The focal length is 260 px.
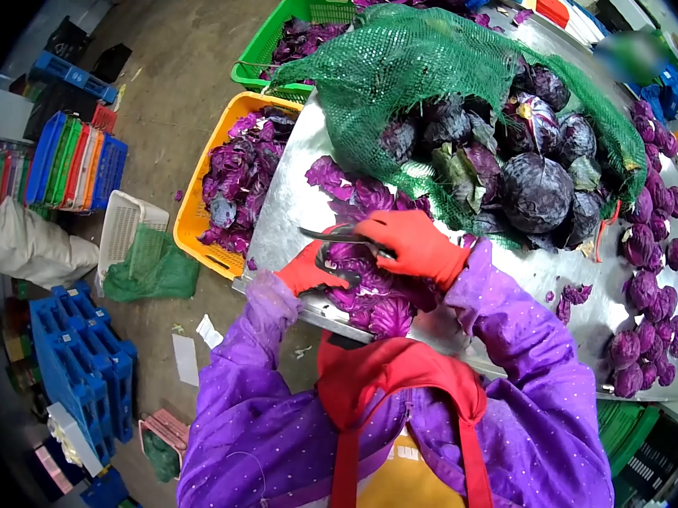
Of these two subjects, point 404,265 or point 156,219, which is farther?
point 156,219

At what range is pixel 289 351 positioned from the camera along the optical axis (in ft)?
4.220

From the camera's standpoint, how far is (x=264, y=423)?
0.703 feet

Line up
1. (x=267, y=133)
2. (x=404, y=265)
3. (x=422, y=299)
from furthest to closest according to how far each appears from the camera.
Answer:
1. (x=267, y=133)
2. (x=422, y=299)
3. (x=404, y=265)

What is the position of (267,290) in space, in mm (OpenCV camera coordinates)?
(-104, 53, 368)

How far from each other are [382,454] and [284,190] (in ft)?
1.576

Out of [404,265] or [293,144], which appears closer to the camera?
[404,265]

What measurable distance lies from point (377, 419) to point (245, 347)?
0.210 meters

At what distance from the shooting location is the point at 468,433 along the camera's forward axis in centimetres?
18.8

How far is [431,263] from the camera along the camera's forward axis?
29.8cm

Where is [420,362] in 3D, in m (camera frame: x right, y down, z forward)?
(0.096, 0.130, 0.282)

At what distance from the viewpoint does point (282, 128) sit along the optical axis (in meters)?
0.757

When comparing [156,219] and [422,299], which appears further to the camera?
[156,219]

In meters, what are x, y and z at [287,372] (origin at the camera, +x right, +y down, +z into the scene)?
(-0.290, 0.648, 1.307)

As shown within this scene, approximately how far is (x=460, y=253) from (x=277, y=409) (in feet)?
0.951

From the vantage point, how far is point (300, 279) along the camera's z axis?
1.257ft

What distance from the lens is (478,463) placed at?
14.6cm

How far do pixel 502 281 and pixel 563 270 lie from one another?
0.358 meters

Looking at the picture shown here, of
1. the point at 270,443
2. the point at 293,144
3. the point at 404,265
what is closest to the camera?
the point at 270,443

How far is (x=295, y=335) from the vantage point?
1279 mm

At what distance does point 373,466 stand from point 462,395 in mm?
155

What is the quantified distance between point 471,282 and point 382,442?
202 mm

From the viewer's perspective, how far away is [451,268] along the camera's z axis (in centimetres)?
30.3
